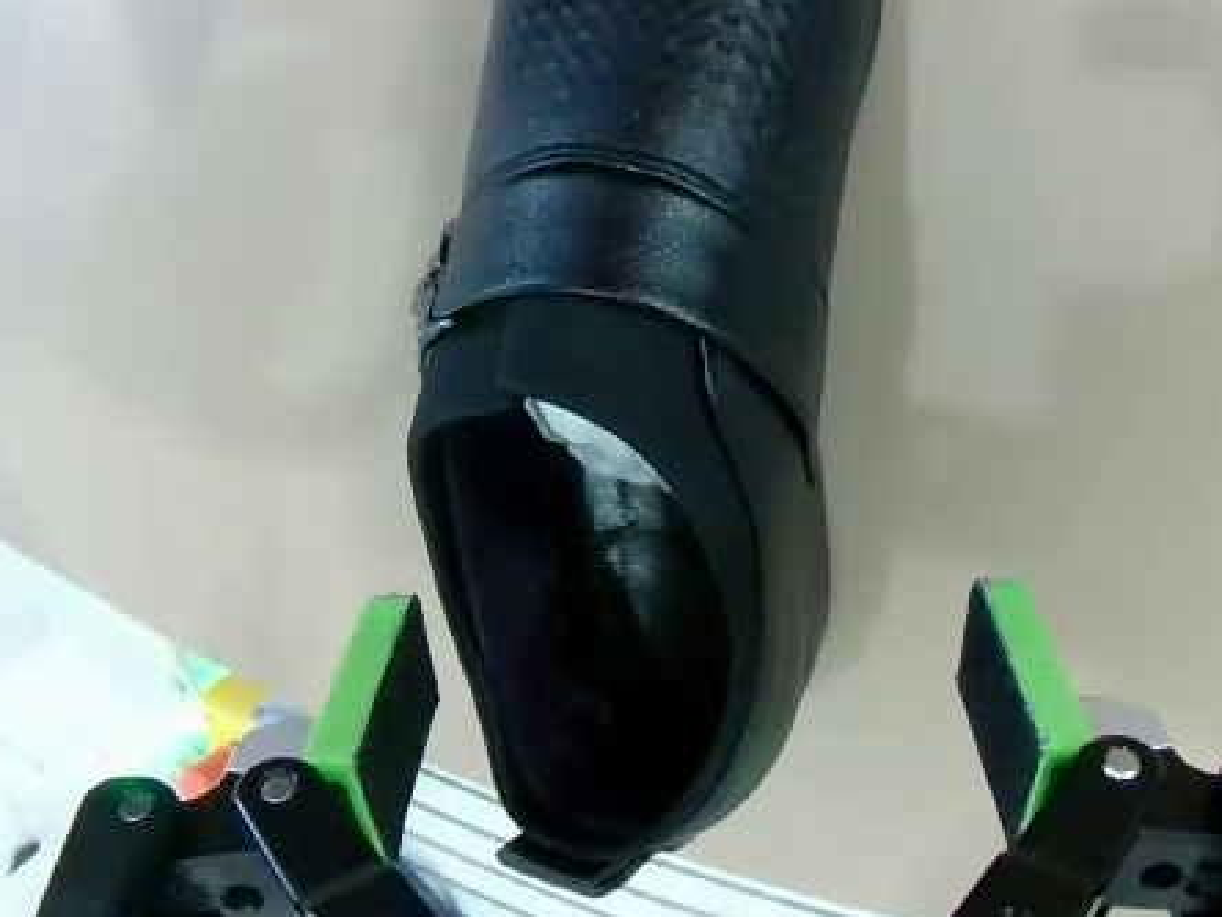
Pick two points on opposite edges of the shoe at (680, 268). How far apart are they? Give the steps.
True size ≈ 7.0 cm
Endpoints: (443, 248), (829, 282)
Size in the image = √((829 - 443)² + (282 - 248)²) = 387 px
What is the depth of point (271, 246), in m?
0.294
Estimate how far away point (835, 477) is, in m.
0.239
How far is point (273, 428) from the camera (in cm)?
31.2
